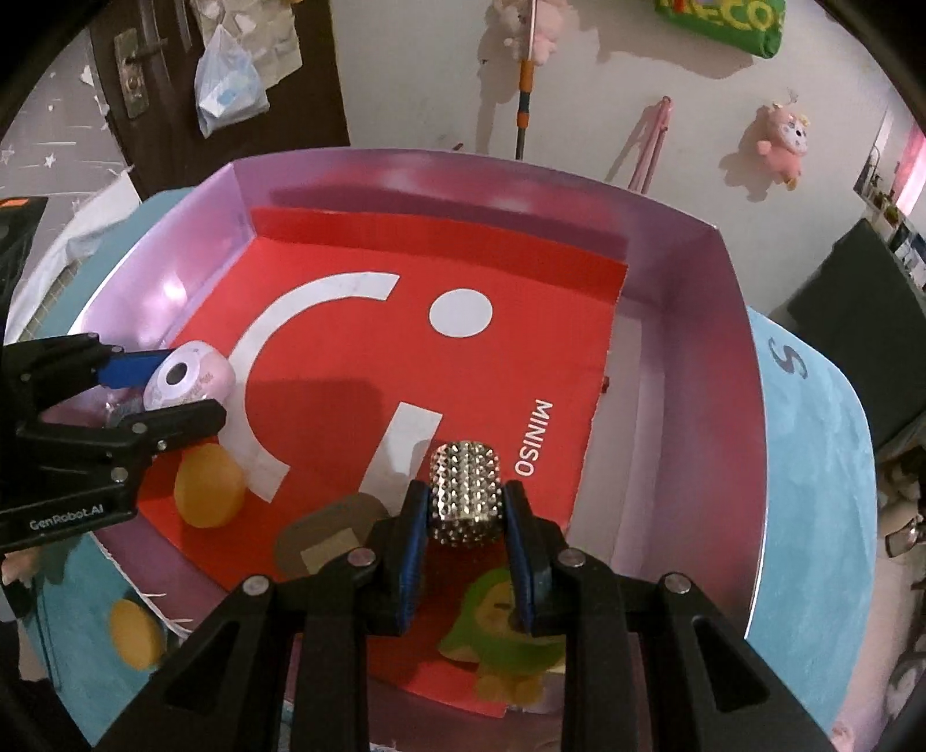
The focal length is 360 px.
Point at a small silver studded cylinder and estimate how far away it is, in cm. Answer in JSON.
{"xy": [465, 501], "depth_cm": 10.7}
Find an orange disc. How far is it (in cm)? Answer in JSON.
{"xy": [210, 489], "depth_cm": 11.6}
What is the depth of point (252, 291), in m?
0.193
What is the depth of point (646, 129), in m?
0.691
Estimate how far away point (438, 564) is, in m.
0.122
